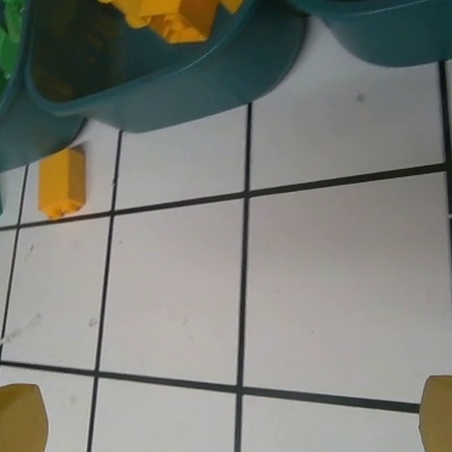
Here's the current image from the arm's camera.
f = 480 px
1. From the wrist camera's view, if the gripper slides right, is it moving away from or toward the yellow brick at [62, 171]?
away from
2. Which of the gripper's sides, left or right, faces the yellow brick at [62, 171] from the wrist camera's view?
left
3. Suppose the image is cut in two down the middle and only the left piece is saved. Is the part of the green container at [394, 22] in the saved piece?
no
